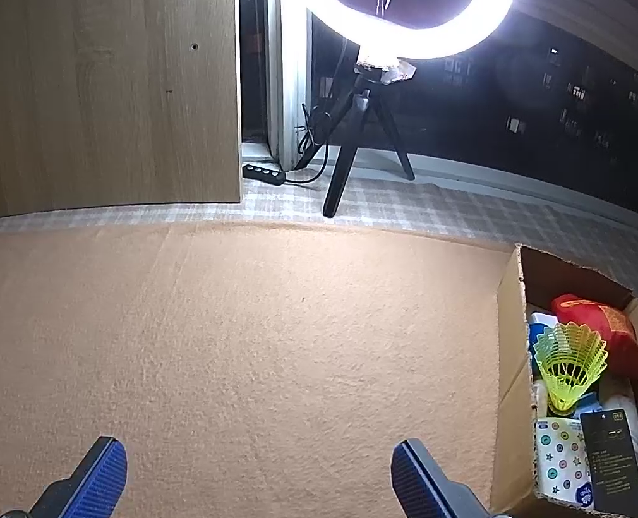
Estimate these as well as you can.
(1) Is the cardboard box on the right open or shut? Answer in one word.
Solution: Open
(2) How far from the camera would you say the dotted packet near (561, 458) is, in cm?
Solution: about 20.4cm
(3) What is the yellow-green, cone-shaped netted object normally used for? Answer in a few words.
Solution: Playing badminton
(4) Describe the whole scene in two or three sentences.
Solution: Two gripper fingers with blue pads reach in at the bottom over a wide, empty tan surface. On the right is a cardboard box holding assorted items, including a yellow-green shuttlecock, a red packet and a dotted packet. Behind the surface, a lit ring light stands on a black tripod by a dark window, with a wooden panel to the left.
